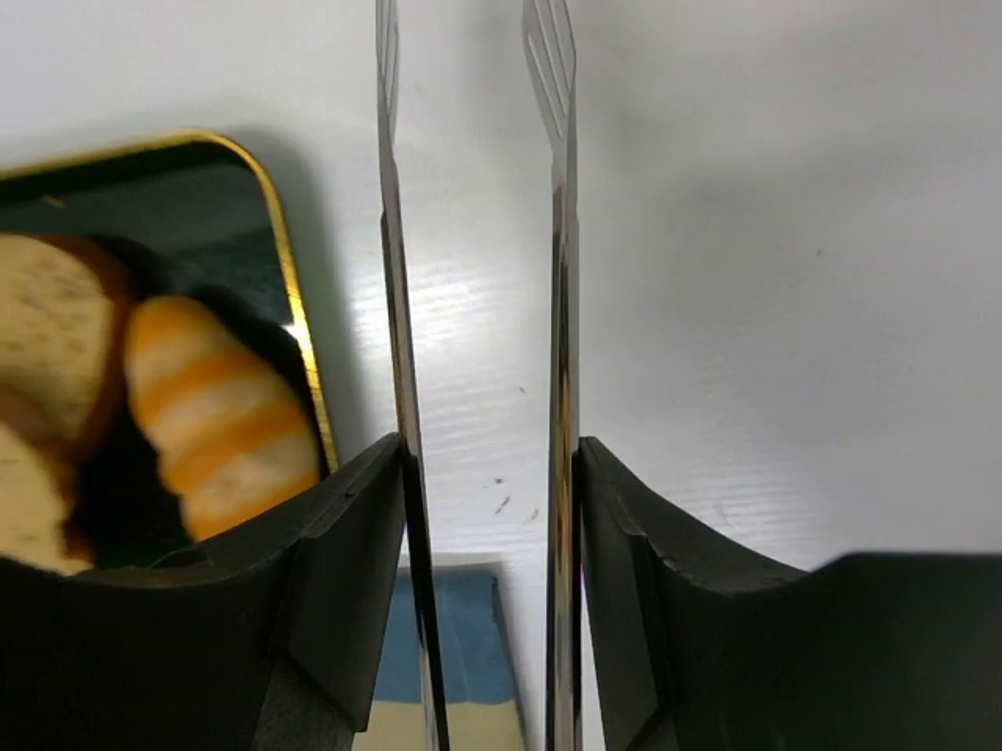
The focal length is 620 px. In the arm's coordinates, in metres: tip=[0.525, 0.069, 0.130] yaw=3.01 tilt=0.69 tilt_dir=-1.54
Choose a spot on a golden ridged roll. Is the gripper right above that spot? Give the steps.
Golden ridged roll: at (227, 426)
Going straight down, the gripper lands at: (536, 368)
Gap right in the image ≈ -0.112 m
Gap up in the image ≈ -0.017 m
Image right, in the arm's axes = (cos(yaw), sin(yaw)) = (cos(3.01), sin(3.01)) = (-0.991, 0.131)
Image up, in the arm's axes = (-sin(yaw), cos(yaw)) = (-0.131, -0.991)
Move = gap right × image right + gap up × image up = -0.112 × (-0.991, 0.131) + (-0.017) × (-0.131, -0.991) = (0.113, 0.002) m
Target = tip + move = (0.525, 0.069) + (0.113, 0.002) = (0.638, 0.071) m
Length of the move = √(0.113² + 0.002²) = 0.113 m
Lined up (within 0.02 m)? 0.113 ≥ 0.02, so no
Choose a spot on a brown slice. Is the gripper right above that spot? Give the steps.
Brown slice: at (64, 290)
Going straight down, the gripper lands at: (536, 368)
Gap right in the image ≈ -0.185 m
Gap up in the image ≈ 0.032 m
Image right, in the arm's axes = (cos(yaw), sin(yaw)) = (cos(3.01), sin(3.01)) = (-0.991, 0.131)
Image up, in the arm's axes = (-sin(yaw), cos(yaw)) = (-0.131, -0.991)
Move = gap right × image right + gap up × image up = -0.185 × (-0.991, 0.131) + 0.032 × (-0.131, -0.991) = (0.179, -0.056) m
Target = tip + move = (0.525, 0.069) + (0.179, -0.056) = (0.704, 0.013) m
Length of the move = √(0.179² + (-0.056)²) = 0.188 m
Lined up (within 0.02 m)? 0.188 ≥ 0.02, so no
